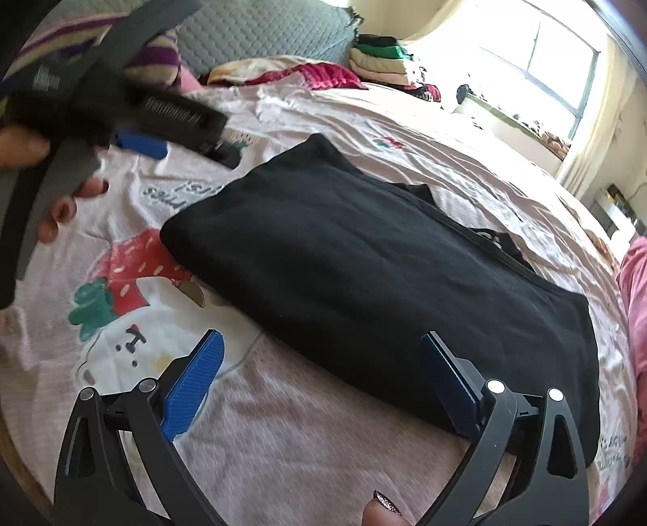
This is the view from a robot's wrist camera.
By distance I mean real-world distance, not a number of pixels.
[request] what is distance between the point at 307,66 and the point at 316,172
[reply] about 83.6 cm
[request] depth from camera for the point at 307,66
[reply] about 73.1 cm
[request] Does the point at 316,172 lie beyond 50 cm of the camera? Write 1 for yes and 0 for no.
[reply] 0
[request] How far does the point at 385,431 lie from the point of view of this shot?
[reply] about 10.6 cm
